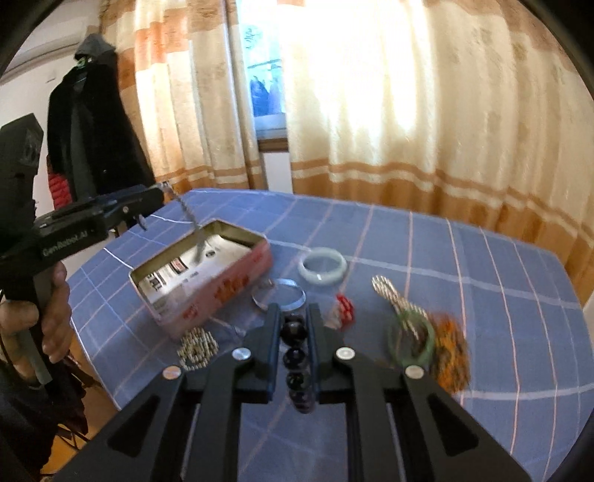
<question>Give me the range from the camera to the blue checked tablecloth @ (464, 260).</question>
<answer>approximately 30.7cm</answer>
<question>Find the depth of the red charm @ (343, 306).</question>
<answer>approximately 26.3cm</answer>
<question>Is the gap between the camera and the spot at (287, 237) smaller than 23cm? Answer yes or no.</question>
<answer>no</answer>
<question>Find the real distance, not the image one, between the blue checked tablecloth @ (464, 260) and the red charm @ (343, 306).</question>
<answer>approximately 24.6cm</answer>
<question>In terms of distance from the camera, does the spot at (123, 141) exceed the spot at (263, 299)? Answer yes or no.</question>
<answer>yes</answer>
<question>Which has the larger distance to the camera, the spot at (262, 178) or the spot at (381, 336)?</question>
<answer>the spot at (262, 178)</answer>
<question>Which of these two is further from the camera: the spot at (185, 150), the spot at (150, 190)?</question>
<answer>the spot at (185, 150)</answer>
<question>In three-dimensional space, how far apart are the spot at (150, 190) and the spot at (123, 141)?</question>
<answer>approximately 107.9cm</answer>
